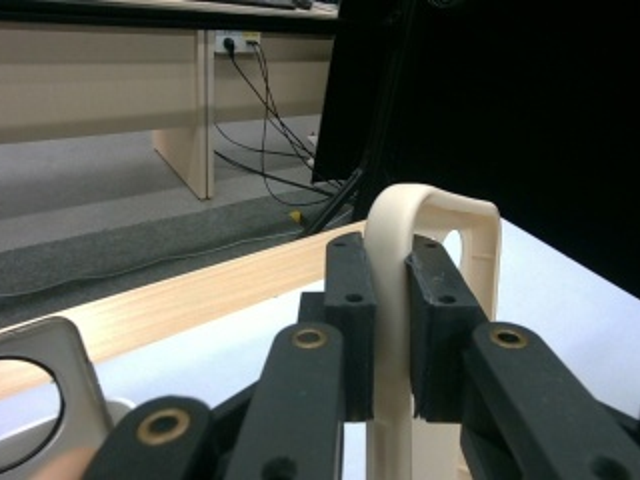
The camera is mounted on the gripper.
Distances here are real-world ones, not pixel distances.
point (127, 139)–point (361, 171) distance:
1.30m
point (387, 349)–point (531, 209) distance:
1.21m
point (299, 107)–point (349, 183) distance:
0.44m
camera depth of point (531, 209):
1.16m
